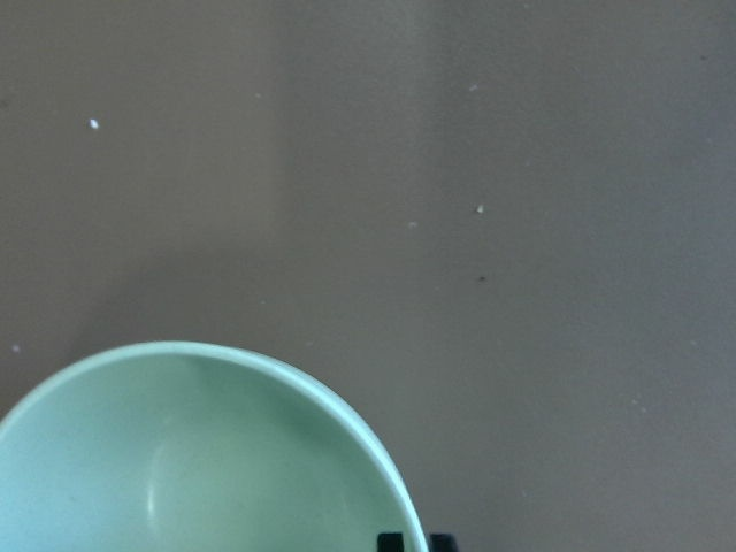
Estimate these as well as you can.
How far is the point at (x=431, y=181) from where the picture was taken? 19 centimetres
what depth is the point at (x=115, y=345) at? 20 centimetres
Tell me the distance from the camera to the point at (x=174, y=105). 19 centimetres
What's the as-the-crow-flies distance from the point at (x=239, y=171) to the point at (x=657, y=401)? 17 centimetres
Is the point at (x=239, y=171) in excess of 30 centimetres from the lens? No
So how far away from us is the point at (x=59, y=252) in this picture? 20 centimetres
